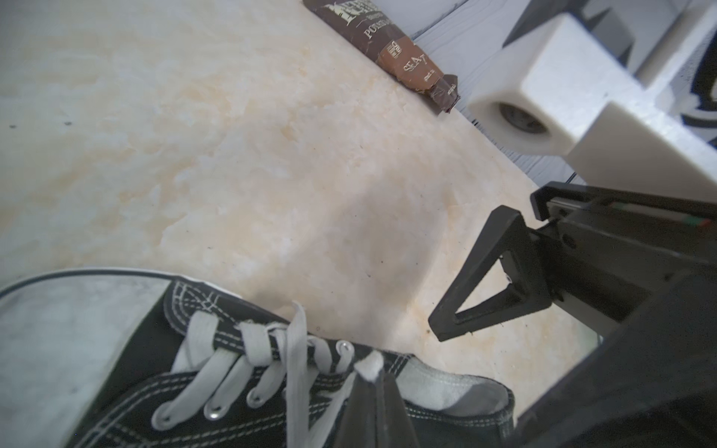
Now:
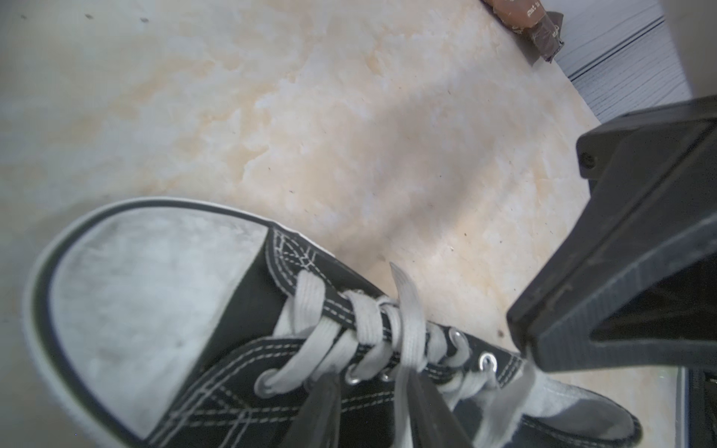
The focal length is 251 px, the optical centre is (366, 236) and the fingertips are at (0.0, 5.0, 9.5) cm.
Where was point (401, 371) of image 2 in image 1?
[288, 383]
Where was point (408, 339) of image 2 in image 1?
[290, 353]
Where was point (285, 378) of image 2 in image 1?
[179, 407]
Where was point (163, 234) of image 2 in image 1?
[64, 298]
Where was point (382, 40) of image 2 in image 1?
[297, 113]
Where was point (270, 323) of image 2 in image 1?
[168, 361]
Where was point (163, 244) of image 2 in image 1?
[63, 307]
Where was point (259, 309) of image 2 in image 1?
[157, 350]
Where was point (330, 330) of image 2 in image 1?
[226, 358]
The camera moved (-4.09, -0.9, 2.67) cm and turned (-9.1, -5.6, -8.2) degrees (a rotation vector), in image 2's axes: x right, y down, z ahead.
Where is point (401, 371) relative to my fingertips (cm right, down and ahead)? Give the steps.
In image 1: (288, 383)
Lens distortion: small
Corrected for the turn = (288, 383) rotated by (9.1, 5.6, 8.2) degrees = (303, 321)
Disparity in x = 303 - 401 = -98 px
Pixels from centre = 303 - 366 = -63 px
Depth = (focal length * move right - pixels from centre * move ahead) / disparity = (251 * (-4.09) - (-63) * 2.67) / (-98) = (-1026.59 - (-168.21)) / (-98) = -858.38 / (-98) = 8.8 cm
Right of the camera: about 1.2 cm
Down from the camera: about 4.4 cm
Offset = (right, down, depth) - fingertips = (1.2, 4.4, 8.8) - (0.0, 5.0, 9.5) = (1.2, -0.6, -0.7) cm
Between the fingers? yes
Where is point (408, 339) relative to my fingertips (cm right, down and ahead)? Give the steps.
In image 1: (290, 353)
Lens distortion: small
Corrected for the turn = (290, 353) rotated by (9.1, 5.6, 8.2) degrees = (308, 296)
Disparity in x = 308 - 408 = -100 px
Pixels from centre = 308 - 366 = -58 px
Depth = (focal length * move right - pixels from centre * move ahead) / disparity = (251 * (-4.09) - (-58) * 2.67) / (-100) = (-1026.59 - (-154.86)) / (-100) = -871.73 / (-100) = 8.7 cm
Right of the camera: about 1.4 cm
Down from the camera: about 3.3 cm
Offset = (right, down, depth) - fingertips = (1.4, 3.3, 8.7) - (0.0, 5.0, 9.5) = (1.4, -1.7, -0.8) cm
Between the fingers? no
